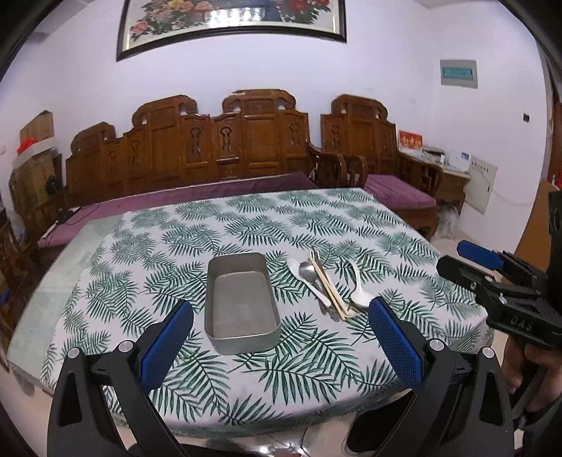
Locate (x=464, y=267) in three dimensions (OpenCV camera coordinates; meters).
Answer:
(0.141, 0.022, 0.121)

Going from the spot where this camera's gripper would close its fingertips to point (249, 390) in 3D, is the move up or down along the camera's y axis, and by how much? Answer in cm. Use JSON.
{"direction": "down", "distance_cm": 19.2}

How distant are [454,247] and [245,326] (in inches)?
73.95

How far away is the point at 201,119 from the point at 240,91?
33.6 cm

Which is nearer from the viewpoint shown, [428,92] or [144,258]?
[144,258]

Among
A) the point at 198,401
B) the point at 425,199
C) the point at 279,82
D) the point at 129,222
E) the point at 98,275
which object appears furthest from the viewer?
the point at 279,82

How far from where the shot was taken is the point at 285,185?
1.312 metres

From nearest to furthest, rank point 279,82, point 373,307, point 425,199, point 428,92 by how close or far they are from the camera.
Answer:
point 373,307 < point 425,199 < point 279,82 < point 428,92

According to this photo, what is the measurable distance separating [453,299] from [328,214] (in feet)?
1.618

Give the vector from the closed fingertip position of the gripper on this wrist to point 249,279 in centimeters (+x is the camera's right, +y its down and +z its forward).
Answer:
(-7.0, 5.5, 34.0)

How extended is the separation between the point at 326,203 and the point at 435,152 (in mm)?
1599

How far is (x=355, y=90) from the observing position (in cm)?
135.6

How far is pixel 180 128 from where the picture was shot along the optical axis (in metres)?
1.263

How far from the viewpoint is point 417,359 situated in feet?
0.211

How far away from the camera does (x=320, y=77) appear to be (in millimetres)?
1278

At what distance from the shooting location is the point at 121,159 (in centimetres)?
122.4

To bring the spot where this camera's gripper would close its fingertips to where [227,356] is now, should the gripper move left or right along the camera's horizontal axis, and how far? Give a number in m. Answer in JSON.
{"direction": "left", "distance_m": 0.088}

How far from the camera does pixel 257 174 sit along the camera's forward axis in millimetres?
1465

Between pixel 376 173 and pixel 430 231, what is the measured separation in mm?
649

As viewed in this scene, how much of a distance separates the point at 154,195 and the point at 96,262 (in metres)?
0.879

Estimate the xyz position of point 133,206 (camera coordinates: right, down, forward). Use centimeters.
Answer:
(-92.9, -20.4, 112.5)

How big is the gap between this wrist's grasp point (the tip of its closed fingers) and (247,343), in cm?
21.9

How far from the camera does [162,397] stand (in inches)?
9.17

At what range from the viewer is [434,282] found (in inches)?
17.36

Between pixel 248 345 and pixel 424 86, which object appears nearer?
pixel 248 345

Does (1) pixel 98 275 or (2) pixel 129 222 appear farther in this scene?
(2) pixel 129 222

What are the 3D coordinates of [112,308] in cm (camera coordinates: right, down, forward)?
(-38.7, 16.0, 36.7)
